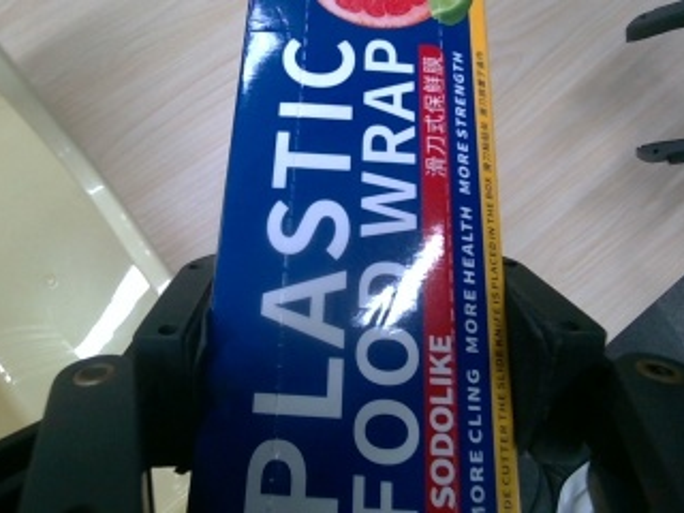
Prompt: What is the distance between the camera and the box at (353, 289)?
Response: Around 87 mm

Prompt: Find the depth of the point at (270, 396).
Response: Around 80 mm

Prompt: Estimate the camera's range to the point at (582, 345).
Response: Around 75 mm

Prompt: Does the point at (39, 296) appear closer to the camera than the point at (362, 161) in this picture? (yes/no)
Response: No

